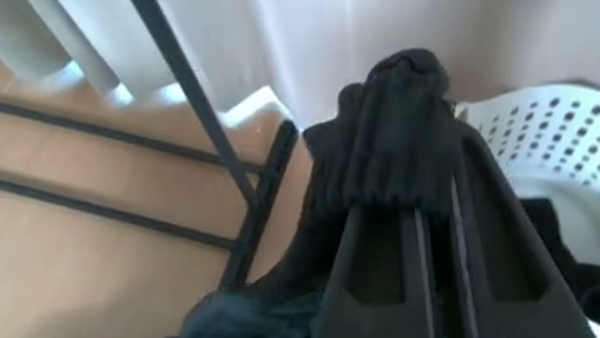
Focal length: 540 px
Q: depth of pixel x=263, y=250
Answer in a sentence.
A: From where the picture was taken, pixel x=263, y=250 is about 110.0 cm away.
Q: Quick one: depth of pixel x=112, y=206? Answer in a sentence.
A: Along the camera's viewing axis, pixel x=112, y=206 is 118.4 cm out.
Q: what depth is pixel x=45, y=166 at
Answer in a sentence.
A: Pixel x=45, y=166 is at a depth of 124.3 cm.
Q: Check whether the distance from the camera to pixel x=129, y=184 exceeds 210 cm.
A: No.
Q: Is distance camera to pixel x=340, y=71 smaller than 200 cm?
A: Yes.
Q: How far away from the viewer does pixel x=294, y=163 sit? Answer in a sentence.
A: The z-distance from the camera to pixel x=294, y=163 is 117.1 cm.
